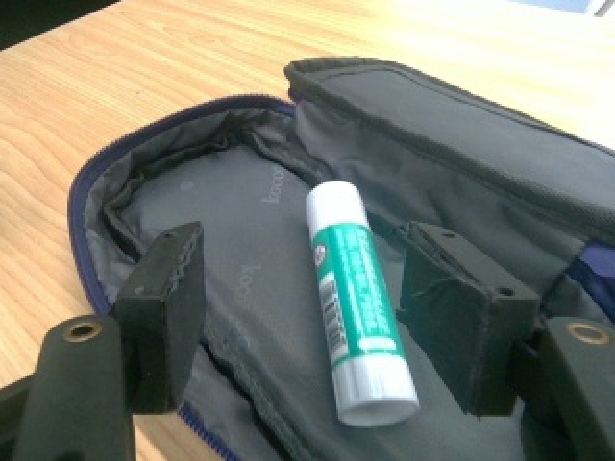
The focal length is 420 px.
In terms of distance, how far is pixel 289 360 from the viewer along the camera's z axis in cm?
15.7

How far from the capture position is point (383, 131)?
0.205 meters

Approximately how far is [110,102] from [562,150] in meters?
0.285

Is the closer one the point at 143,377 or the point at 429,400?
the point at 143,377

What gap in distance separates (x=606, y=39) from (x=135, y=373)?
404 millimetres

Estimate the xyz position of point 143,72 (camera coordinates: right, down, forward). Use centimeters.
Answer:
(-13.3, -12.8, 32.5)

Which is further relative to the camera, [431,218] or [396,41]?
[396,41]

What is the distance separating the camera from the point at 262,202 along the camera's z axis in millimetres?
211

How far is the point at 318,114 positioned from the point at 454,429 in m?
0.161

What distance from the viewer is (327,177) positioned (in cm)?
22.2

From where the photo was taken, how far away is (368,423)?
0.137 m

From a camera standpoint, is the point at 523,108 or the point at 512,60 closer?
the point at 523,108

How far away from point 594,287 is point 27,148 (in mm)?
312

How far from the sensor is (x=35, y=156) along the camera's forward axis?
0.256 m

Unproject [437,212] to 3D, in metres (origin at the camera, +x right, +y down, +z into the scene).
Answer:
(0.057, -0.008, 0.191)

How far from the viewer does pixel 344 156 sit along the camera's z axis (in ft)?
0.720

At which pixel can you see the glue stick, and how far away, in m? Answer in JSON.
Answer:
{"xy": [352, 308], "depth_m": 0.147}

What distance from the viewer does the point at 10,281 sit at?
7.49 inches
